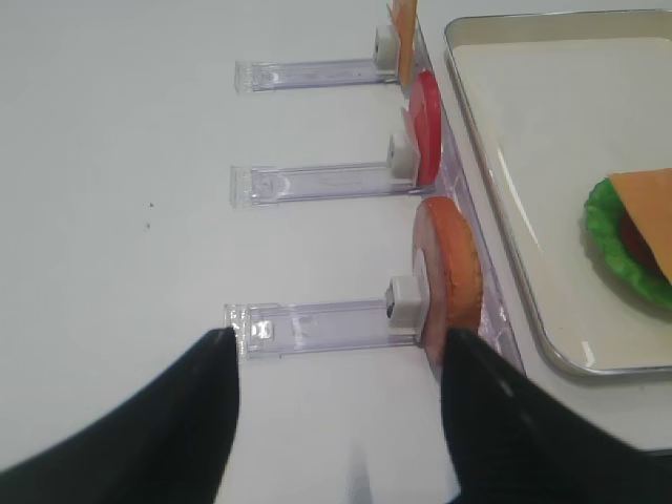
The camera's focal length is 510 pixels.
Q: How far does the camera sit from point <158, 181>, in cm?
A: Roughly 42.0 centimetres.
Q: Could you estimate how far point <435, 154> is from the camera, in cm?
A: 35.9 centimetres or so.
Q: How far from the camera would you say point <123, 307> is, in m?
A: I'd say 0.354 metres.
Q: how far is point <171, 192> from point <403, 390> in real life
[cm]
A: Just about 23.6 centimetres.
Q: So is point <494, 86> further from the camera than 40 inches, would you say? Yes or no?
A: no
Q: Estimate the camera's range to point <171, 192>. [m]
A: Around 0.413 metres.
